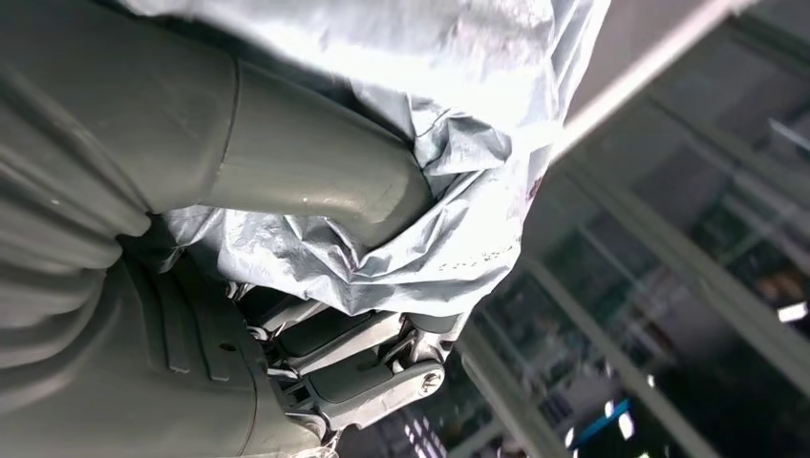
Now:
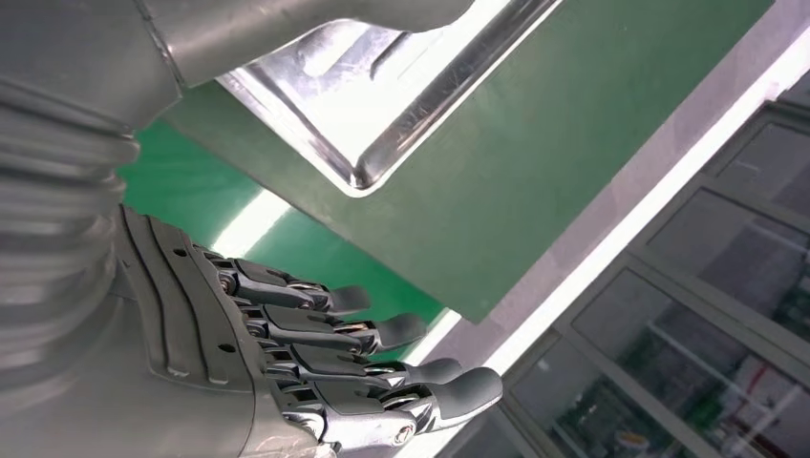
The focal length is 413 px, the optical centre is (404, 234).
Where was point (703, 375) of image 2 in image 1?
[615, 274]
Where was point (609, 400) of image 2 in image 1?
[534, 290]
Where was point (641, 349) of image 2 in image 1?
[566, 250]
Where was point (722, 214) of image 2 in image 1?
[664, 128]
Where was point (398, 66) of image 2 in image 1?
out of view
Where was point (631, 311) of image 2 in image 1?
[565, 215]
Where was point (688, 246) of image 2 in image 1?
[627, 157]
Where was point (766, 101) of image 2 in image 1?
[730, 14]
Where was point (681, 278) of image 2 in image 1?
[615, 187]
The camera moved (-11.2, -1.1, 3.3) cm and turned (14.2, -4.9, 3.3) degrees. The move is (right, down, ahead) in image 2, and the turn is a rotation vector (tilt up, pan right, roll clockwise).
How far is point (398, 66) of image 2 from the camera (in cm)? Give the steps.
In image 1: out of view, so can't triangulate
Depth: about 28.5 cm
